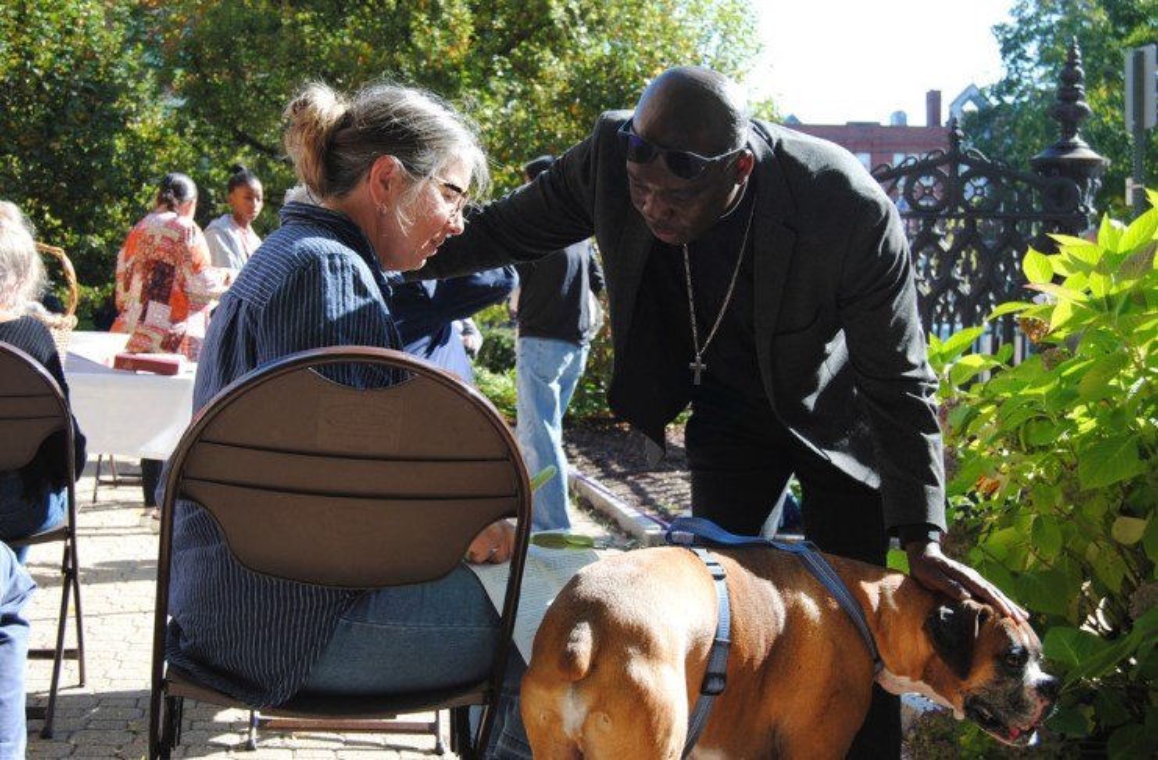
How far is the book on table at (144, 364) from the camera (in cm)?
666.8
